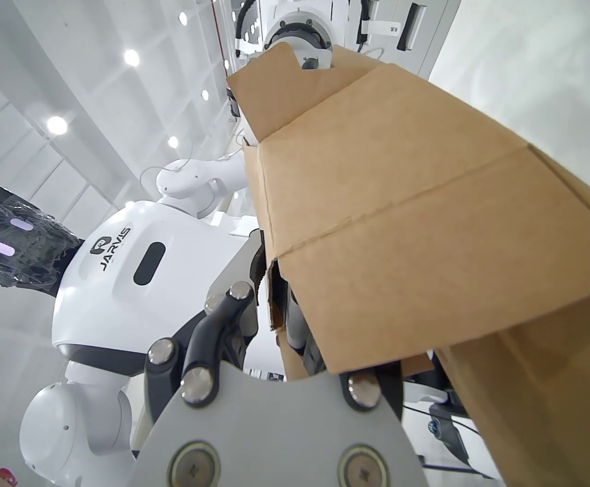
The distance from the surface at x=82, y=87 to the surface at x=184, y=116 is 6.5 feet.
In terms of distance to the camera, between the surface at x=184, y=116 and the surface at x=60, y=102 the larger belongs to the surface at x=184, y=116.
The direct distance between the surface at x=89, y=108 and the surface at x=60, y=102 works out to 1.1 feet.
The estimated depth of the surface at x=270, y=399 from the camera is 0.2 feet.
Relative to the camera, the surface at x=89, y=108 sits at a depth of 10.1 feet.
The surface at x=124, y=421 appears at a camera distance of 1.1 feet.
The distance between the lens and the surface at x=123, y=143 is 12.0 feet.
